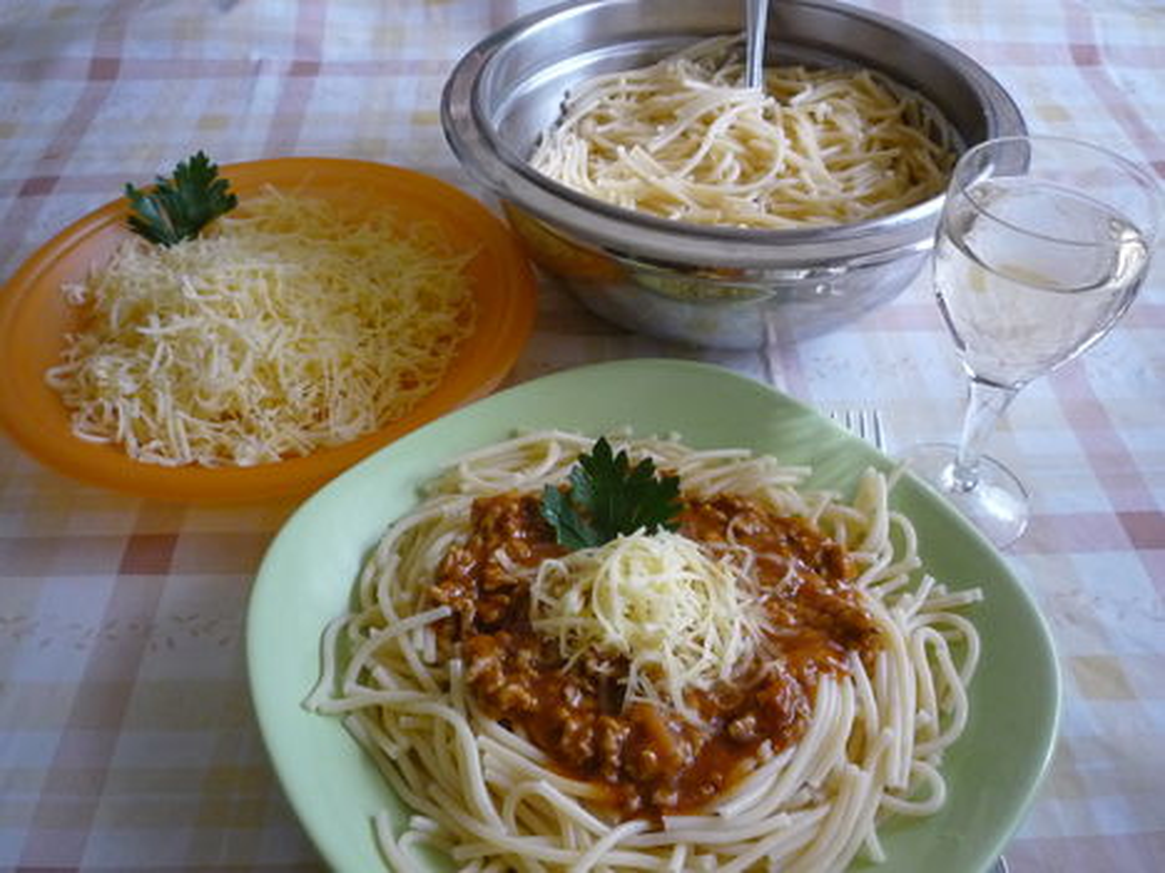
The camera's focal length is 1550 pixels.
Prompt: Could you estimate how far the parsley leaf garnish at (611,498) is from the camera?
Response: 529 mm

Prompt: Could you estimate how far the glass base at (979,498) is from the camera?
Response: 596 mm

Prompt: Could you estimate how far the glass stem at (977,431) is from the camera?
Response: 597 mm

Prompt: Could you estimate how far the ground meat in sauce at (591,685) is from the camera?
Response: 499 mm

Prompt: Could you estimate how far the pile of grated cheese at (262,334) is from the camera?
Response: 609 mm

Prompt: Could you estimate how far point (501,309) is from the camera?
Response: 633 mm

